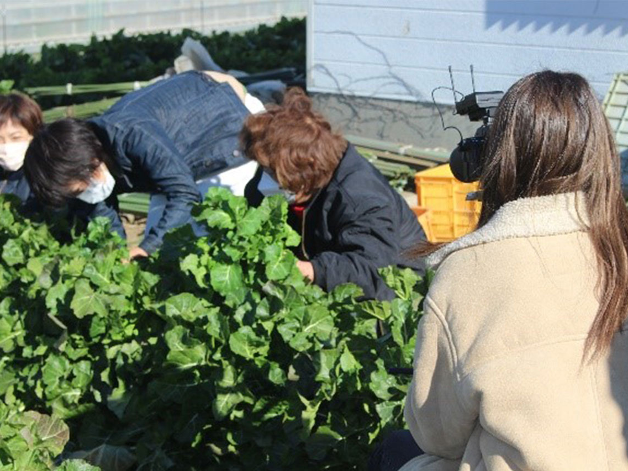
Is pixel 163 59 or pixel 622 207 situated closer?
pixel 622 207

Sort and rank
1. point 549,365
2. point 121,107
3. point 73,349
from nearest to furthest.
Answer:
point 549,365, point 73,349, point 121,107

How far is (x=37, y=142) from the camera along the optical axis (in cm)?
475

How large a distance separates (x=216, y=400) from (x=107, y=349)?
70 cm

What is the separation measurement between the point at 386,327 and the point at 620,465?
167cm

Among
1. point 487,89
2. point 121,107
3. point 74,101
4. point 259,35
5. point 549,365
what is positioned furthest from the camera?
point 259,35

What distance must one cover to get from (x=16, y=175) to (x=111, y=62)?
7.95 meters

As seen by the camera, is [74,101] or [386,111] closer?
[386,111]

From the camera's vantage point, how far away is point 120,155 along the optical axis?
4.99 m

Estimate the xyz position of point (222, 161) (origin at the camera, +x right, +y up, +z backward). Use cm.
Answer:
(-43, 35, -552)

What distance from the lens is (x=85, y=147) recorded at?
4.79 meters

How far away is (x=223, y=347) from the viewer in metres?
3.85

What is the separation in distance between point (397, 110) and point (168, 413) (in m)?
5.63

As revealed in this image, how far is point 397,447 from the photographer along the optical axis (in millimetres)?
2822

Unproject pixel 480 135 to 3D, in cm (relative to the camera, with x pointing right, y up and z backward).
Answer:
(37, 22, -256)

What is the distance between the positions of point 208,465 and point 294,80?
7314 mm

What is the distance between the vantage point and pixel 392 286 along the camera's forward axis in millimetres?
3880

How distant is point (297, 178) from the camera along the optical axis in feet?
14.5

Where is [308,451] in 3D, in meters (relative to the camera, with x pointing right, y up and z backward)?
(-0.02, -0.67, -3.58)

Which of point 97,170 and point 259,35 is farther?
point 259,35

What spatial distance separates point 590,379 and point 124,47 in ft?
41.0

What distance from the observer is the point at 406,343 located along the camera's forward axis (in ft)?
11.8

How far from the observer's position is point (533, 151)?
87.4 inches
